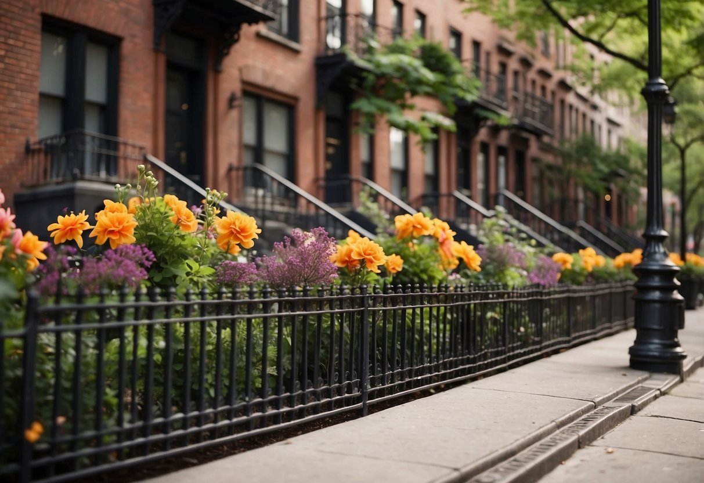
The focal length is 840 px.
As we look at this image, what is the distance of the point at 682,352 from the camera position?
33.6 ft

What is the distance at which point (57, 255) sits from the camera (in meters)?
4.72

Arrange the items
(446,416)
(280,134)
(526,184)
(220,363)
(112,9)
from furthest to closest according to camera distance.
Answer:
(526,184), (280,134), (112,9), (446,416), (220,363)

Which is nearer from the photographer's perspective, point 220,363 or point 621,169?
point 220,363

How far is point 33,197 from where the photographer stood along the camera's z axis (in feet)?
39.5

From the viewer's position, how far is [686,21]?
1872cm

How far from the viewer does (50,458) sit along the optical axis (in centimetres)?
411

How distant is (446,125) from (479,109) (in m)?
7.09

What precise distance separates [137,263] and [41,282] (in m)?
1.09

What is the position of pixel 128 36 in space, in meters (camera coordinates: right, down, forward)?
(-3.74, -3.43, 14.08)

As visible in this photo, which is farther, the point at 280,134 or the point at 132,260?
the point at 280,134

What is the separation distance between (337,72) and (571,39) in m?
9.52

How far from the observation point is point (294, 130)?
18531mm

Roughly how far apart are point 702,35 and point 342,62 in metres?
9.08

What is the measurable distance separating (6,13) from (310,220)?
21.4 ft

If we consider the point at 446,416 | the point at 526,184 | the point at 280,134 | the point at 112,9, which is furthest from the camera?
the point at 526,184

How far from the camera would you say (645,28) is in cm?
2069

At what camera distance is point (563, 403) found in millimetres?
7262

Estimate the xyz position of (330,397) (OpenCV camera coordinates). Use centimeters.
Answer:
(-16, 118, 632)

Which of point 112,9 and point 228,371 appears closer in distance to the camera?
point 228,371

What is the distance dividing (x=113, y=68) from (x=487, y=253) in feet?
22.8

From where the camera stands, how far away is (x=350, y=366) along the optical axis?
6.65m

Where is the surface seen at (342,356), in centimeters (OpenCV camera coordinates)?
(-7, 88, 644)
